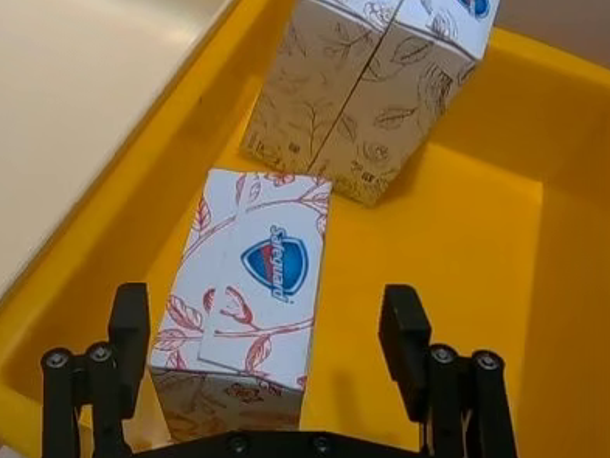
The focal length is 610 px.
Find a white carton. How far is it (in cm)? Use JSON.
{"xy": [432, 50], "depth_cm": 22.0}
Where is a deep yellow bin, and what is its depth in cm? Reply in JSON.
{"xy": [514, 222], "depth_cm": 29.8}
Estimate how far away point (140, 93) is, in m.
0.328
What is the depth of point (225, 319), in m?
0.140
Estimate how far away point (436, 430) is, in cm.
13.3
